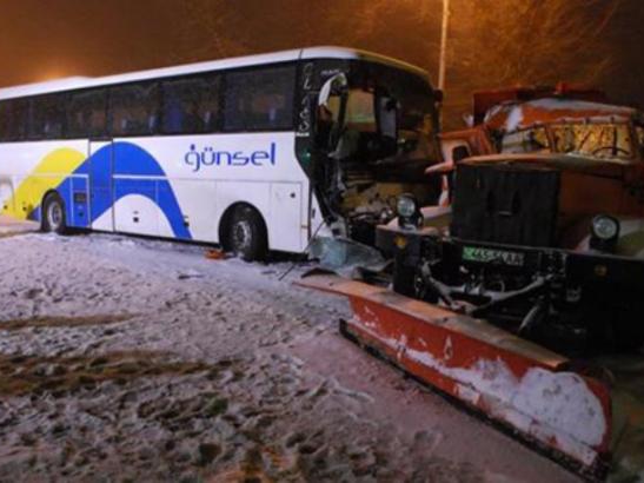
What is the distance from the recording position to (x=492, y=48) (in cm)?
2273

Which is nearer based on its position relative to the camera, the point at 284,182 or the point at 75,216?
the point at 284,182

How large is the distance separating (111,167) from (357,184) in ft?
19.1

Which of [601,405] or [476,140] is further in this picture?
[476,140]

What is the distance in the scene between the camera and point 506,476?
158 inches

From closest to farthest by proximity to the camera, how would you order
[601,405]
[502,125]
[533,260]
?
[601,405] → [533,260] → [502,125]

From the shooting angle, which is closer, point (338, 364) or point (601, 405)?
point (601, 405)

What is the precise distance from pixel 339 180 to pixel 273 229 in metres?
1.52

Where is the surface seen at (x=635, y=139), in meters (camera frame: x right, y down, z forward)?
(3.57, -1.16, 7.71)

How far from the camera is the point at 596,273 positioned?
18.8 ft

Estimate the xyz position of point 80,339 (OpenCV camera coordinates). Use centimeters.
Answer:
(-232, 94, 629)

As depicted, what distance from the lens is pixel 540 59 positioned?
74.6 feet

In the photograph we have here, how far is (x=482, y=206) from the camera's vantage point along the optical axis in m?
6.54

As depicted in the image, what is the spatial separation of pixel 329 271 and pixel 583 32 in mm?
17711

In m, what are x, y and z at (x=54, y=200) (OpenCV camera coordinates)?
(-6.14, -0.93, 15.04)

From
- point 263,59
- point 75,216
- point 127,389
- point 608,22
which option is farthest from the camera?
point 608,22

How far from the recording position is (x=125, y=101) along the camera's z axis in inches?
515

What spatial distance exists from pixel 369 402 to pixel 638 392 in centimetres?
227

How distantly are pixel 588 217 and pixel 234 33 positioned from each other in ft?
74.5

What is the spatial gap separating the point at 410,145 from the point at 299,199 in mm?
2111

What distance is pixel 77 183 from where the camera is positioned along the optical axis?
1419 centimetres

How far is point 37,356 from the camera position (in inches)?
227

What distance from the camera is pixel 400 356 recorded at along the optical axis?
5.63 metres
